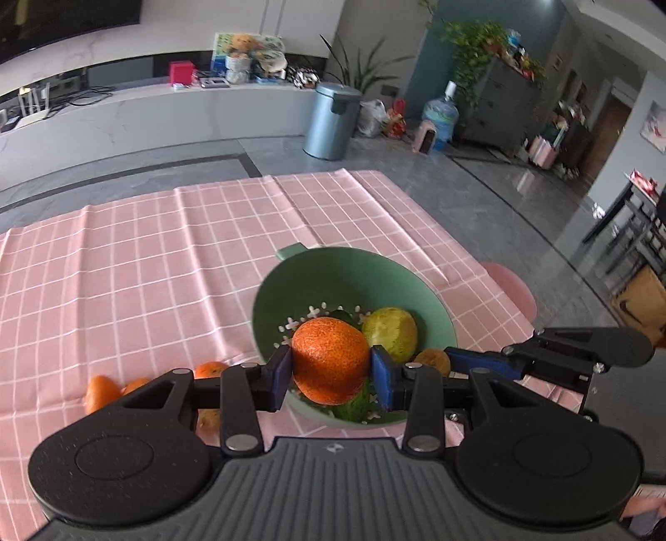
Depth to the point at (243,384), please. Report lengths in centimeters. 9
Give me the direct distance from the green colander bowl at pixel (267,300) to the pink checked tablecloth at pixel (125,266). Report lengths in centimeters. 22
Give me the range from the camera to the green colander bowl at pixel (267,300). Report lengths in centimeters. 28
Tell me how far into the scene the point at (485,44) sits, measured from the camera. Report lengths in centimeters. 175
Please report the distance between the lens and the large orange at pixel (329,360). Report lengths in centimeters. 13
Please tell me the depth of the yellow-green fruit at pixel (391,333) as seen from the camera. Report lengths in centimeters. 30
